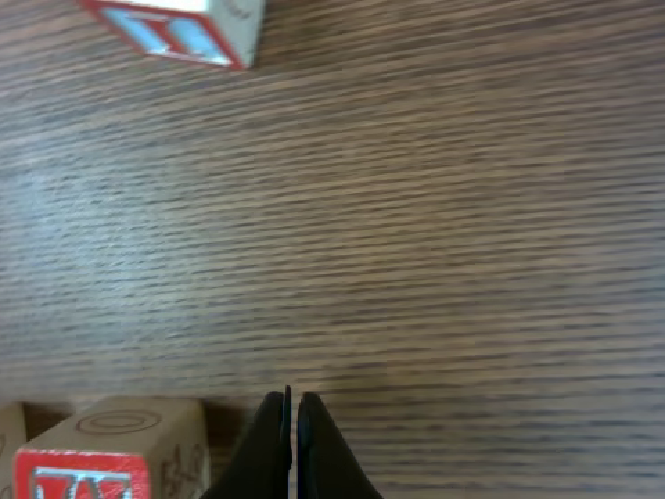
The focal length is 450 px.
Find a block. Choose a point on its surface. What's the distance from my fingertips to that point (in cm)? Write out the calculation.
Where the fingertips would meet: at (292, 413), depth ≈ 9.5 cm
Block: at (126, 451), depth ≈ 8.7 cm
Forward = object depth - fingertip depth = 8.7 - 9.5 = -0.8 cm
Right of the fingertips ≈ -3.2 cm
Down from the fingertips ≈ 0.5 cm
Distance = √(forward² + right² + down²) = √((-0.8)² + (-3.2)² + 0.5²) = 3.3 cm
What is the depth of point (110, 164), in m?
0.12
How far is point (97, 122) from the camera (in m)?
0.12
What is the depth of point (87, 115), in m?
0.12
